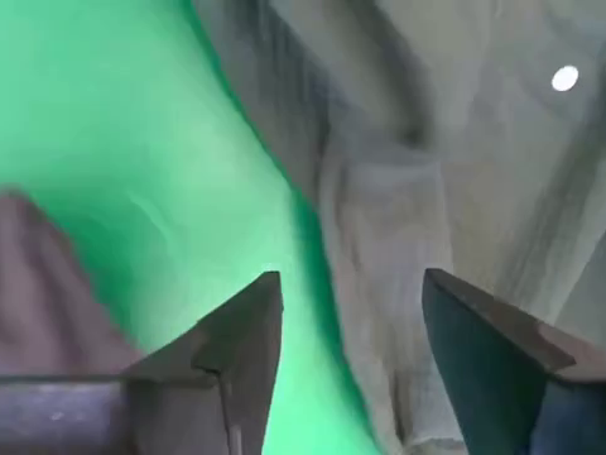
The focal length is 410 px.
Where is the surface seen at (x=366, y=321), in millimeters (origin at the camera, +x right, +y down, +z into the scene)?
(33, 48, 210)

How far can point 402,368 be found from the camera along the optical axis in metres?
0.226

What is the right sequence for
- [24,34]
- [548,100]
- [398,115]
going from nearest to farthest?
[24,34], [398,115], [548,100]

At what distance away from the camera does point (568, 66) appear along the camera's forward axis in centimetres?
23.6

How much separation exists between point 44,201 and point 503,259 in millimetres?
236

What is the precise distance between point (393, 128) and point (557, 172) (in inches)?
4.81

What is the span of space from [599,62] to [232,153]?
228mm

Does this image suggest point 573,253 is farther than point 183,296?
Yes

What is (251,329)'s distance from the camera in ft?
0.252

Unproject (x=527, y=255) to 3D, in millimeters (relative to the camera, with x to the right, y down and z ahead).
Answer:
(133, 17, 241)

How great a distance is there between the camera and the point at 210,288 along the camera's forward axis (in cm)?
18.7

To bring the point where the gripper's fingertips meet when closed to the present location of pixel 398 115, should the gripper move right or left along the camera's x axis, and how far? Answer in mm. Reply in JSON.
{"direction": "right", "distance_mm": 31}

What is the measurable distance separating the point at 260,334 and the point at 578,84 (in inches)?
10.10

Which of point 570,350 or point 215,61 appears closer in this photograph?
point 570,350

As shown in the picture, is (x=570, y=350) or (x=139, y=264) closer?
(x=570, y=350)

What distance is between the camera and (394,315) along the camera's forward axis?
0.216 metres

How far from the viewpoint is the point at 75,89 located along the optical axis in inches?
6.22

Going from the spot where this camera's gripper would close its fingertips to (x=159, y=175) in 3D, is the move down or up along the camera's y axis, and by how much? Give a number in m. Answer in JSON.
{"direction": "up", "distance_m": 0.040}

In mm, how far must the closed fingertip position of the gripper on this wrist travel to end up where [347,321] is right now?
102

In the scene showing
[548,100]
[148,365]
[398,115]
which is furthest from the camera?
[548,100]

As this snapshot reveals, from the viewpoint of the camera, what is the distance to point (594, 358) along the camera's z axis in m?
0.061

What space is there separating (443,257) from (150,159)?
152 mm

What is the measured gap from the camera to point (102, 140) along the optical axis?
0.164m

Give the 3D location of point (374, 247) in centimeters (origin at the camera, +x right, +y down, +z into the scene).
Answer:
(3.5, 1.0, 20.4)

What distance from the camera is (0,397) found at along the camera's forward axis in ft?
0.117

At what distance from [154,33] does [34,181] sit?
74 millimetres

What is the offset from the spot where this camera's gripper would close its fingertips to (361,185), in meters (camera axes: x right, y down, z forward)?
(0.015, -0.039, 0.090)
